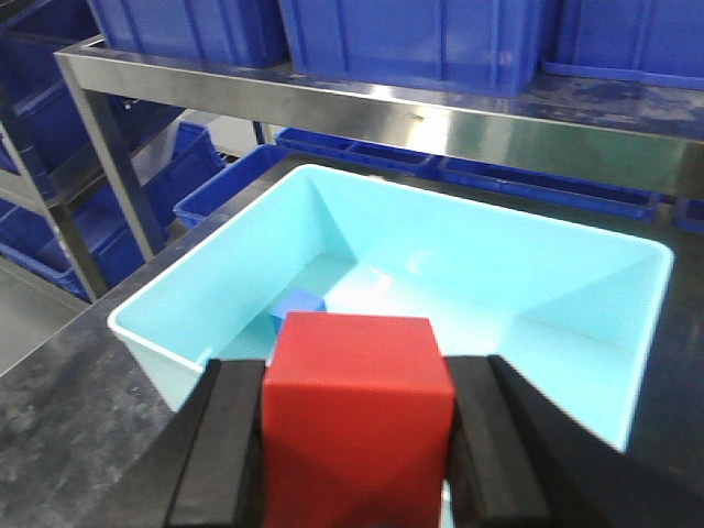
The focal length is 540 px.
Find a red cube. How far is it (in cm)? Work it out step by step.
Location: (354, 402)
Edge pixels: (261, 420), (452, 420)
Size in the image = 452 - 261 = 191 px
True size ≈ 3.3 cm
Depth = focal length · true size / size in the image = 540 · 3.3 / 191 = 9.3 cm
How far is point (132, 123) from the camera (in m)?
1.26
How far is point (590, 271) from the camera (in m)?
0.41
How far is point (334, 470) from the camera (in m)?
0.10
